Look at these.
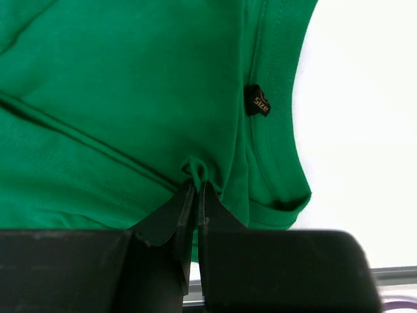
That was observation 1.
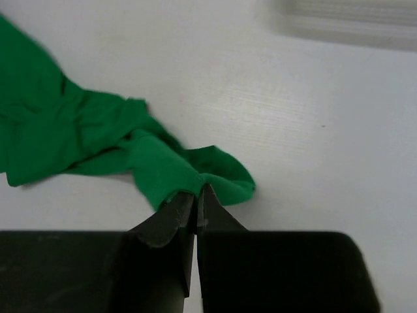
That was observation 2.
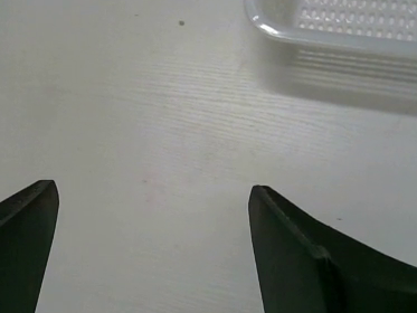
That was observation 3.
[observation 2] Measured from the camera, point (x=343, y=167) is 325 mm away.
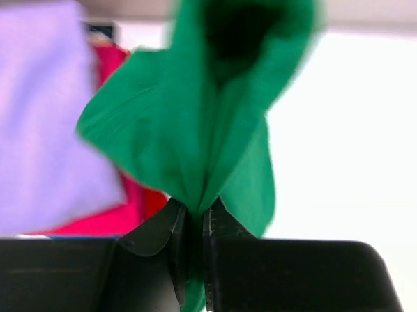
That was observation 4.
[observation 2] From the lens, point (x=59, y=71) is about 440 mm away.
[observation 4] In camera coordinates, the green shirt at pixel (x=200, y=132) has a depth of 135 mm.
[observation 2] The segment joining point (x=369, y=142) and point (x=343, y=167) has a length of 46 mm.
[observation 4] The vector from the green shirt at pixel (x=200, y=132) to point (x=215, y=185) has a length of 28 mm.
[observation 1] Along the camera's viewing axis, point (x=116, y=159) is 160 mm out.
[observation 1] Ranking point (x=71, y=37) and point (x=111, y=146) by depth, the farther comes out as point (x=111, y=146).
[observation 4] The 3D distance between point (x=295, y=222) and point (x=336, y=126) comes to 131 mm.
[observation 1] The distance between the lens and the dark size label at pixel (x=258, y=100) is 145 mm.
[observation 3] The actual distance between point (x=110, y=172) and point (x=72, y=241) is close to 89 mm.
